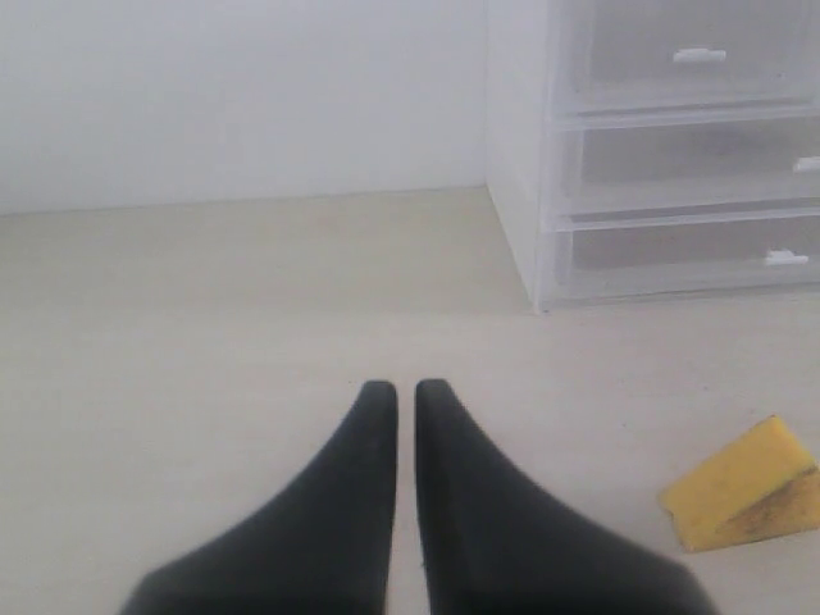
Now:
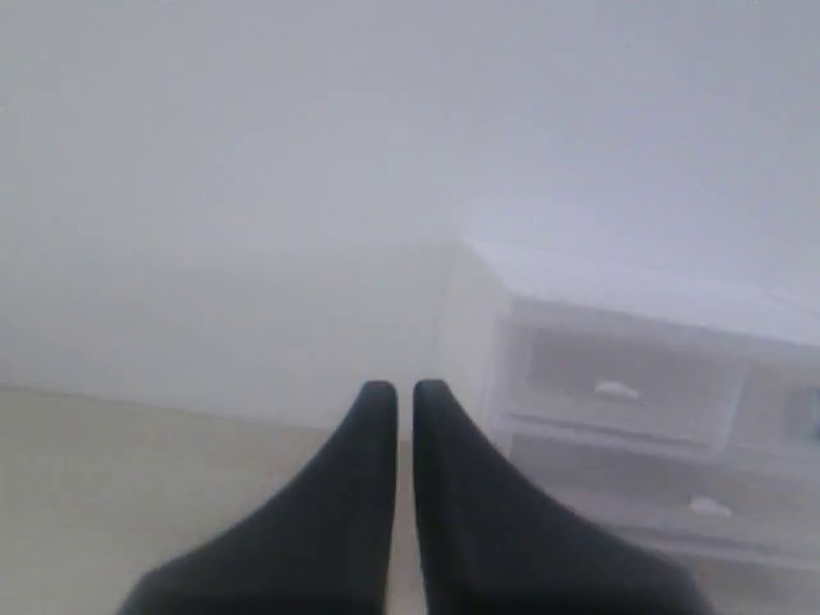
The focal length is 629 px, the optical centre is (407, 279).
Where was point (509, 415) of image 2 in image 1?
[577, 114]
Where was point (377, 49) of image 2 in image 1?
out of view
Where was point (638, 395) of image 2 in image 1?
[727, 55]
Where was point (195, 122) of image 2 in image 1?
out of view
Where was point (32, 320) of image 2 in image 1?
[75, 140]
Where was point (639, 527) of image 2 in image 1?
[736, 204]
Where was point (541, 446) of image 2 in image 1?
[617, 141]
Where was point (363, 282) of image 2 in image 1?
[392, 18]
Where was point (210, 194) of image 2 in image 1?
out of view
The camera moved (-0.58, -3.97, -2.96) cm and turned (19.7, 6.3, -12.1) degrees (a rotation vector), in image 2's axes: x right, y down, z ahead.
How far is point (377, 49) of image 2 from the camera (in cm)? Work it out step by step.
Match in image 1: out of view, so can't triangulate
Depth by eye ≈ 61.7 cm
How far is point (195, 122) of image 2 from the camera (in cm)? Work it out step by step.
Match in image 1: out of view, so can't triangulate
Depth by eye ≈ 62.7 cm
